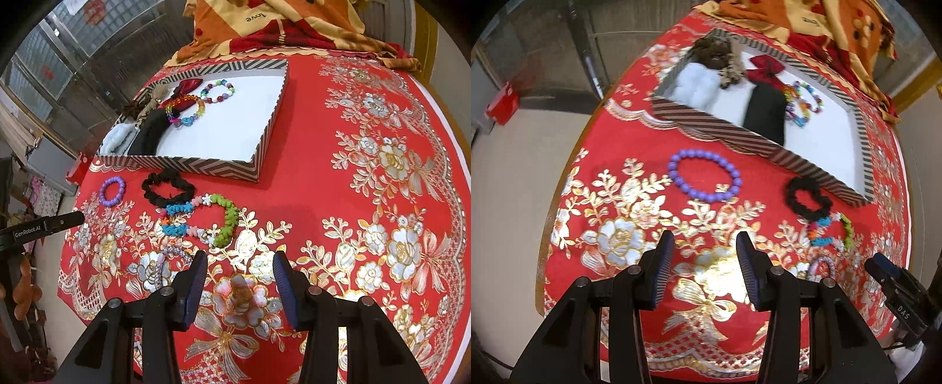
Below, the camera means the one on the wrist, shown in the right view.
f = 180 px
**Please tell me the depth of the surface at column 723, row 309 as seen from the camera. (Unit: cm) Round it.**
16 centimeters.

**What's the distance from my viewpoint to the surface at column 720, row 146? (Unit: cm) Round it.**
20 centimeters.

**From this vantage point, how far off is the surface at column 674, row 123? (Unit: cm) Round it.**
20 centimeters.

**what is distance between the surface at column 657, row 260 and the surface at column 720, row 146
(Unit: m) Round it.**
0.15 meters.

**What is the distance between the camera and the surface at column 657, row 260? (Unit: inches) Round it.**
3 inches.

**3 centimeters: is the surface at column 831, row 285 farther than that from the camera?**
Yes.

